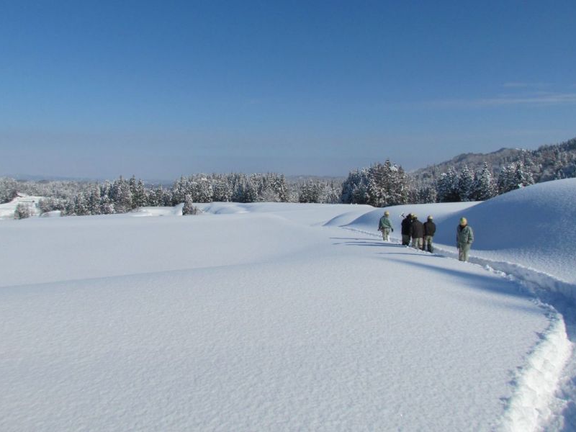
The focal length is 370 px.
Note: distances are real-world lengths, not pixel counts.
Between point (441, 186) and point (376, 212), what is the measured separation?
38867 millimetres

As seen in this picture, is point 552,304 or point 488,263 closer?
point 552,304

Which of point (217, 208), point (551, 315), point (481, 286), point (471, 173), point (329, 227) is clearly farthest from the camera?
point (217, 208)

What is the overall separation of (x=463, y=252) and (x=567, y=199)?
9.01 m

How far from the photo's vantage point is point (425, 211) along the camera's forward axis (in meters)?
31.7

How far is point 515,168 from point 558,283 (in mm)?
58747

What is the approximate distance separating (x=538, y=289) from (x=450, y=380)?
23.6 feet

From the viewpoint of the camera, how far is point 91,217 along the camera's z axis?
122 ft

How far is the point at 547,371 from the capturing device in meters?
5.02

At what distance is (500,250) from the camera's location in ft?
56.4

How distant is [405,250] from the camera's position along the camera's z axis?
52.2 ft

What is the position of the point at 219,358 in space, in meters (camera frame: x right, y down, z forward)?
(-0.90, 1.85, 4.72)

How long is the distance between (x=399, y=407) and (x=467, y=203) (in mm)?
35616

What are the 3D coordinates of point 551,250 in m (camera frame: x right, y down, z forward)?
(10.80, 1.43, 15.36)

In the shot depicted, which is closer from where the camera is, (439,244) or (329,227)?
(439,244)

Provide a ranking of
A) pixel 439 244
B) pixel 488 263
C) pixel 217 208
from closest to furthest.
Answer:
pixel 488 263 < pixel 439 244 < pixel 217 208

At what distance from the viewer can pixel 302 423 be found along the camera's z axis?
11.3ft

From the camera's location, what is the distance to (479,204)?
985 inches

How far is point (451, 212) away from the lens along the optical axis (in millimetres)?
28055

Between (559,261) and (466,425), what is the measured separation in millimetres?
13786

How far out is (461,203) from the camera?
35681 mm

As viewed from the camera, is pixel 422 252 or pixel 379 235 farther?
pixel 379 235

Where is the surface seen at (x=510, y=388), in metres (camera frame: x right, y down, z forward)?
(2.57, 2.00, 4.33)
